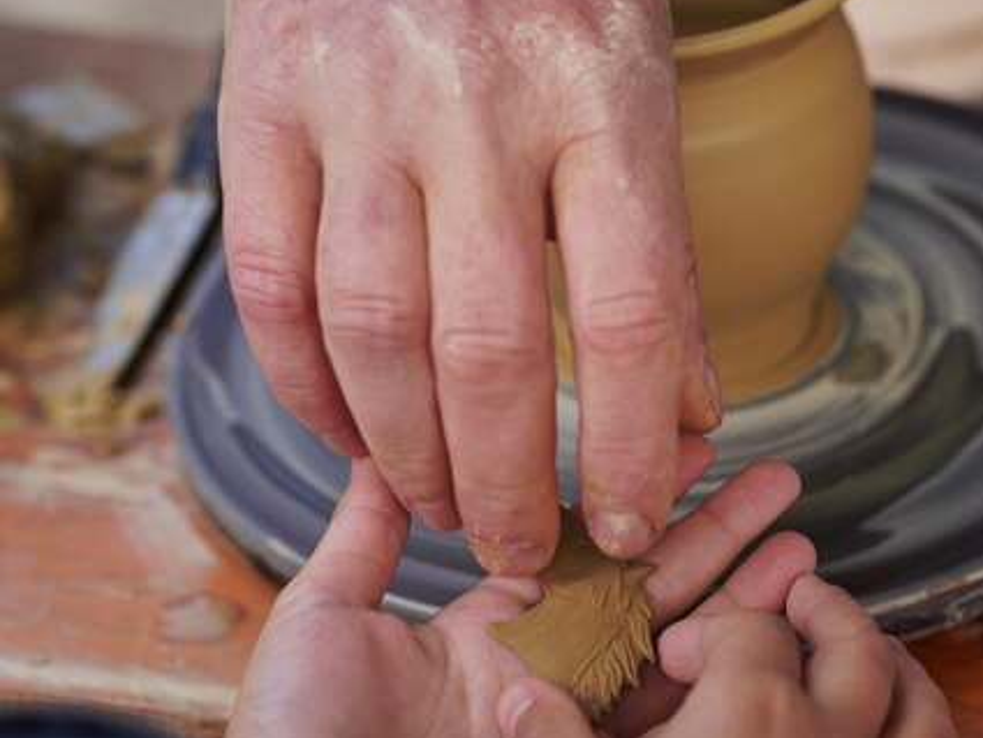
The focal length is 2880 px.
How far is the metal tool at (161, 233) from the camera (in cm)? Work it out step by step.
Edge pixels: (218, 96), (85, 360)
Actual size across the view ≈ 7.3 cm
Size in pixels = sqrt((218 - 85)^2 + (360 - 96)^2) = 296 px
Depth = focal length * actual size / size in pixels = 2880 * 7.3 / 296 = 71.0 cm
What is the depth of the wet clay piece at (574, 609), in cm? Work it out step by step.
Edge pixels: (563, 510), (596, 720)
Actual size across the view ≈ 3.9 cm
Size in pixels = sqrt((596 - 563)^2 + (720 - 510)^2) = 213 px
Depth = focal length * actual size / size in pixels = 2880 * 3.9 / 213 = 52.7 cm
